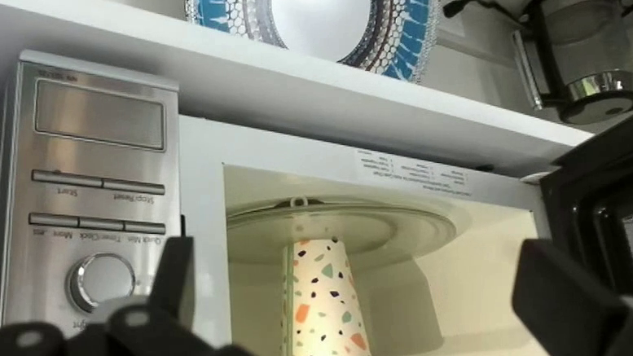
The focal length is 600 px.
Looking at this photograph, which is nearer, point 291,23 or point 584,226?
point 584,226

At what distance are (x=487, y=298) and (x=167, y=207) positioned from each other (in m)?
0.394

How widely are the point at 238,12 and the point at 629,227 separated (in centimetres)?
51.2

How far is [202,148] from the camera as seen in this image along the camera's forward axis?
1.230 ft

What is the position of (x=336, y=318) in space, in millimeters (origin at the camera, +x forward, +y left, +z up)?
(522, -16, -122)

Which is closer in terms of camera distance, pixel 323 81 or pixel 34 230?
pixel 34 230

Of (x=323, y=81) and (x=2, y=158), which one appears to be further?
(x=323, y=81)

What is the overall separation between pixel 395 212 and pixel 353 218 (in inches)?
1.36

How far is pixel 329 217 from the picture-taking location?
491 mm

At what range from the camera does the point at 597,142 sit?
509 millimetres

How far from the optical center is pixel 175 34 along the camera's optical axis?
1.085ft

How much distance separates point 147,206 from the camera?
299 millimetres

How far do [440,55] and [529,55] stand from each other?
19.5cm

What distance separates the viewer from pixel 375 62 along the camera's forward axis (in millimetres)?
898

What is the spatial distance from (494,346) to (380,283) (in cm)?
16.1

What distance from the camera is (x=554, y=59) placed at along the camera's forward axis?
1.178m

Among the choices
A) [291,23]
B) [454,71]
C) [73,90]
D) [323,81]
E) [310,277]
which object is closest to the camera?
[73,90]

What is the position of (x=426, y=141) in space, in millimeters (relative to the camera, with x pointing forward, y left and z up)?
(494, -86, 29)

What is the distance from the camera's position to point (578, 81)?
1137 mm

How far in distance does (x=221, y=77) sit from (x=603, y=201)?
1.101 feet

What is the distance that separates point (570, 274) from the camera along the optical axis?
14.3 centimetres

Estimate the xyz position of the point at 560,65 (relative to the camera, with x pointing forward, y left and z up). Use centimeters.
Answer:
(116.7, -44.1, 20.5)

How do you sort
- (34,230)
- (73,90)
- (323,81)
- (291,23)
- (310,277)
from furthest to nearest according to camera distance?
(291,23), (310,277), (323,81), (73,90), (34,230)
